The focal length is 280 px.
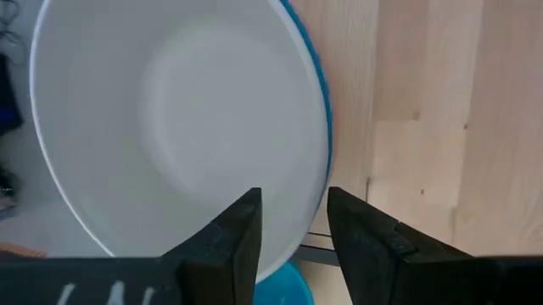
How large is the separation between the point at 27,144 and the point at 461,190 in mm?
2377

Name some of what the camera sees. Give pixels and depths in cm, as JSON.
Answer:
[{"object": "white bowl", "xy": [182, 127], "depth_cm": 21.4}]

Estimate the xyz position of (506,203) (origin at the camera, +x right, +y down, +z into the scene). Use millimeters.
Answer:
(252, 52, 294)

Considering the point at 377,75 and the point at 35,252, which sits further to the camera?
the point at 35,252

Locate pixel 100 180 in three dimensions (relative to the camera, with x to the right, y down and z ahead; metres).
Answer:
(-0.117, 0.017, 0.184)

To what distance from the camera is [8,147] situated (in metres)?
1.87

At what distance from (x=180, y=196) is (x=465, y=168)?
297 mm

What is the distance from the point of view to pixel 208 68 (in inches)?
7.79

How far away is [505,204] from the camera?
0.966 ft

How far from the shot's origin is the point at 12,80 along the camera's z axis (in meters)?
1.71

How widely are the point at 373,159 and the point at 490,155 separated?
0.12 meters

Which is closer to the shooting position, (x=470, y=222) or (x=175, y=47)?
(x=175, y=47)

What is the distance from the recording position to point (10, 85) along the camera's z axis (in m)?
1.72

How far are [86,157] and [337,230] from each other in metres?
0.17

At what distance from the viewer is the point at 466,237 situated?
0.31 m

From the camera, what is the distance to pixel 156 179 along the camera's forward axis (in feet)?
0.69

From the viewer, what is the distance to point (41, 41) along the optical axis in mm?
144
